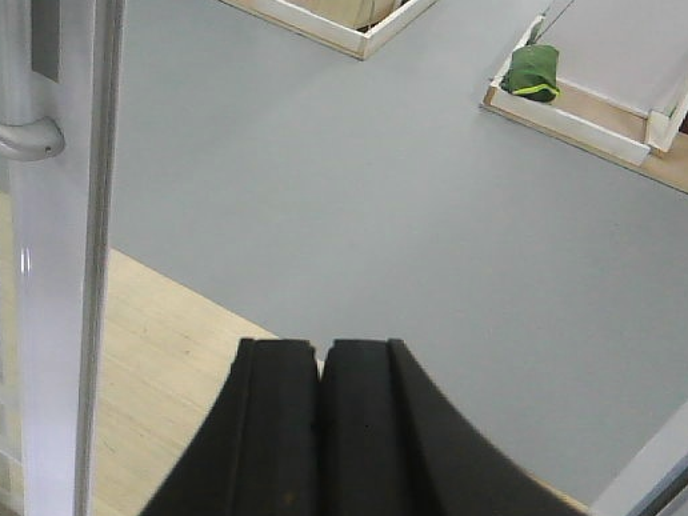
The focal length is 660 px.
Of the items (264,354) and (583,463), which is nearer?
(264,354)

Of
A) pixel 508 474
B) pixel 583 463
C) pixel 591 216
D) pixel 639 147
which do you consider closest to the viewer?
pixel 508 474

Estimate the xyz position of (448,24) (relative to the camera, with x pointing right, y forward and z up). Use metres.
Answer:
(0.486, 3.035, 1.083)

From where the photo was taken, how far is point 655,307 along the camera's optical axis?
1803 mm

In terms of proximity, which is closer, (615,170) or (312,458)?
(312,458)

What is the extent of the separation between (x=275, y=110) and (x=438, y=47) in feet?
3.41

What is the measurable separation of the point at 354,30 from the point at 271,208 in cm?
111.9

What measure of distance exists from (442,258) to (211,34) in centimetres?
127.5

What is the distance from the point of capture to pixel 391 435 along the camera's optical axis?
90 millimetres

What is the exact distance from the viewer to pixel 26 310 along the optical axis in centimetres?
58.2

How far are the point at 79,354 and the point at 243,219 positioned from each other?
41.76 inches

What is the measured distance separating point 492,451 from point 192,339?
1280 millimetres

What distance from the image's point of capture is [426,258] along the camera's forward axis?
1.71 metres

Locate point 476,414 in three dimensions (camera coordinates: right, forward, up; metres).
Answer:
(0.268, 1.385, -0.314)

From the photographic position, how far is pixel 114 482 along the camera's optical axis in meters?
1.08

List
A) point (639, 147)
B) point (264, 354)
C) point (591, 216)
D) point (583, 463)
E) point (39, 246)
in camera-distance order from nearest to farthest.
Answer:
1. point (264, 354)
2. point (39, 246)
3. point (583, 463)
4. point (591, 216)
5. point (639, 147)

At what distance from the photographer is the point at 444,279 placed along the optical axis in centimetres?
166.5

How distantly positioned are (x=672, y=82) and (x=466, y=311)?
1.63m

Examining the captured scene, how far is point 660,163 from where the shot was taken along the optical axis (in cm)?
244.9

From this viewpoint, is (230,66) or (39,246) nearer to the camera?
(39,246)

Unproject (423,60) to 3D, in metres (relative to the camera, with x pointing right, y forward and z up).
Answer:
(0.321, 2.649, 0.799)

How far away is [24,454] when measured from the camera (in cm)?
74.2

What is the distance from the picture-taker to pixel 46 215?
501mm
